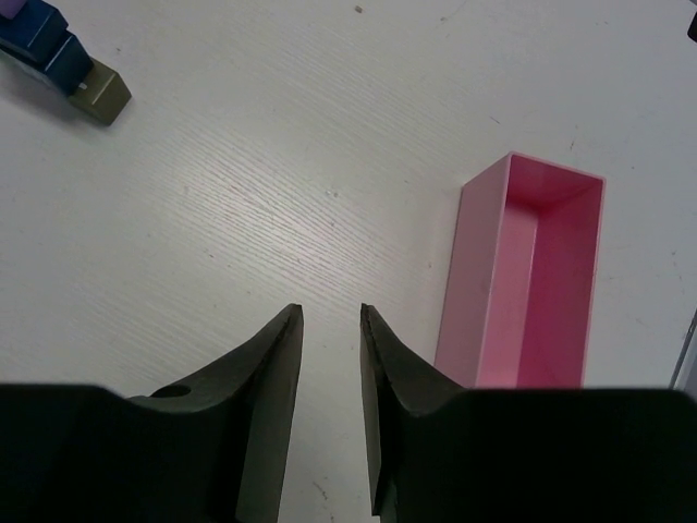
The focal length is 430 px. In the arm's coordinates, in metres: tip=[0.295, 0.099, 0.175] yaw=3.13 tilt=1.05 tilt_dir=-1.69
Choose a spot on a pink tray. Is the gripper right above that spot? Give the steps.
Pink tray: pixel (518, 294)
Spot straight below the gripper: (297, 324)
Offset right in the image ≈ 0.176 m
Offset up in the image ≈ 0.026 m
Image right, in the arm's axes = (cos(yaw), sin(yaw)) = (cos(3.13), sin(3.13)) = (-1.000, 0.012)
Image up, in the arm's axes = (-sin(yaw), cos(yaw)) = (-0.012, -1.000)
Move = offset right · image right + offset up · image up = 0.176 · (-1.000, 0.012) + 0.026 · (-0.012, -1.000) = (-0.176, -0.024) m
New position = tip + move = (0.295, 0.099) + (-0.176, -0.024) = (0.119, 0.075) m
Distance to move = √((-0.176)² + (-0.024)²) = 0.178 m
Lined up (within 0.02 m)? 0.178 ≥ 0.02, so no
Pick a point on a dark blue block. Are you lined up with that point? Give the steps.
Dark blue block: pixel (33, 35)
Spot straight below the gripper: (297, 324)
Offset right in the image ≈ -0.153 m
Offset up in the image ≈ 0.150 m
Image right, in the arm's axes = (cos(yaw), sin(yaw)) = (cos(3.13), sin(3.13)) = (-1.000, 0.012)
Image up, in the arm's axes = (-sin(yaw), cos(yaw)) = (-0.012, -1.000)
Move = offset right · image right + offset up · image up = -0.153 · (-1.000, 0.012) + 0.150 · (-0.012, -1.000) = (0.151, -0.152) m
New position = tip + move = (0.295, 0.099) + (0.151, -0.152) = (0.446, -0.053) m
Distance to move = √(0.151² + (-0.152)²) = 0.214 m
Lined up (within 0.02 m)? 0.214 ≥ 0.02, so no
